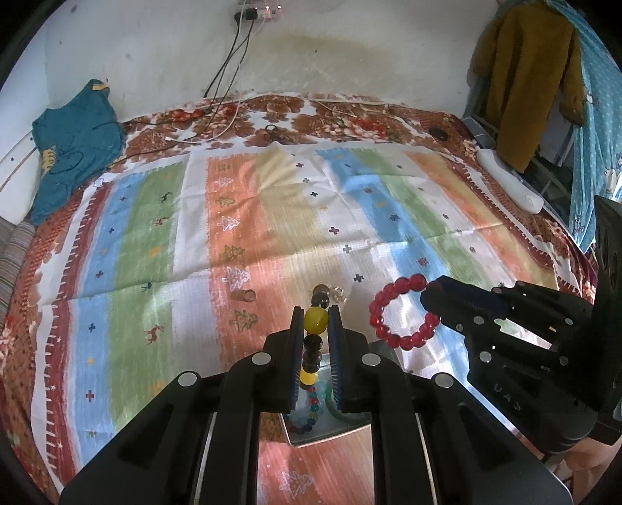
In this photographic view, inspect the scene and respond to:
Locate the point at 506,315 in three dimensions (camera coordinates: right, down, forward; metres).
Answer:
(0.126, 0.039, 0.116)

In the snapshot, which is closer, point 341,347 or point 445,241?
point 341,347

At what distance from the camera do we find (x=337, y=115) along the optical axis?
807 millimetres

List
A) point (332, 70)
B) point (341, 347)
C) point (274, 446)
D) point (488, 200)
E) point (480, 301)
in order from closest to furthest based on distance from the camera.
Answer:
point (341, 347) < point (480, 301) < point (274, 446) < point (488, 200) < point (332, 70)

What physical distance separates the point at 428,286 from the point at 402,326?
213 millimetres

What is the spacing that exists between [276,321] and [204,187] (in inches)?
13.73

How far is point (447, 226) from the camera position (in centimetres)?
52.4

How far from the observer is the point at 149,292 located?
0.297 meters

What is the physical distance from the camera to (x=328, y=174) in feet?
1.883

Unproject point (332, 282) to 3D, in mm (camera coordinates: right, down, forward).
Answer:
(28, 42, 381)

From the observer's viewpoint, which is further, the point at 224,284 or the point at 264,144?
the point at 264,144

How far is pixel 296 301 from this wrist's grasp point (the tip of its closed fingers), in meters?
0.224

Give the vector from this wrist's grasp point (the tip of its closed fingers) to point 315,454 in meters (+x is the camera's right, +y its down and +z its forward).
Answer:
(0.001, 0.198, 0.078)

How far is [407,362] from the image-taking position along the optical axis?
11.49 inches

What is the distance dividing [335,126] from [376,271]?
63.2cm

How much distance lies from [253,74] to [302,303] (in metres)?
0.889

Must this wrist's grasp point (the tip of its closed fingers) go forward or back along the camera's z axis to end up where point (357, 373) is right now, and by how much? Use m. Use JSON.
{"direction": "back", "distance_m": 0.057}

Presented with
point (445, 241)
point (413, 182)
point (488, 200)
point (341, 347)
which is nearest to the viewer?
point (341, 347)

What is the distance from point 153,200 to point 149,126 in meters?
0.463

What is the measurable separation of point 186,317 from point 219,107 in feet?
2.653

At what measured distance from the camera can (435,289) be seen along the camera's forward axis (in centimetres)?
14.6

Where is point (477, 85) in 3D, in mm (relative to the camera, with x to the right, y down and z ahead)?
(915, -964, 846)

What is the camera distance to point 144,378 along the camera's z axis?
0.741ft

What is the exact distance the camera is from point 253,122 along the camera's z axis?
713 mm

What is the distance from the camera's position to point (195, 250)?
37.8 centimetres

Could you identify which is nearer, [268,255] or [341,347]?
[341,347]

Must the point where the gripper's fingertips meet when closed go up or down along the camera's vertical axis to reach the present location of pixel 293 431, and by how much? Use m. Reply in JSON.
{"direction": "down", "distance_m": 0.173}
